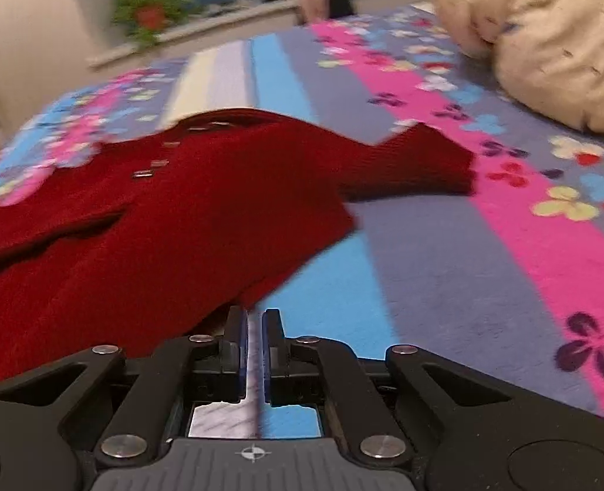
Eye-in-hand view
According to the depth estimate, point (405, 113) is 66.1 cm from the camera.
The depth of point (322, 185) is 43.8 cm.
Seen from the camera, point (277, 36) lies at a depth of 134.8 cm.
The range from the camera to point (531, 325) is 29.5 cm.
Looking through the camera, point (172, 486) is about 5.0 cm away.
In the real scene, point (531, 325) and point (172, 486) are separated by 31.1 cm, point to point.
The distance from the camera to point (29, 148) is 97.2 cm.
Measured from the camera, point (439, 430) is 6.6 cm away.
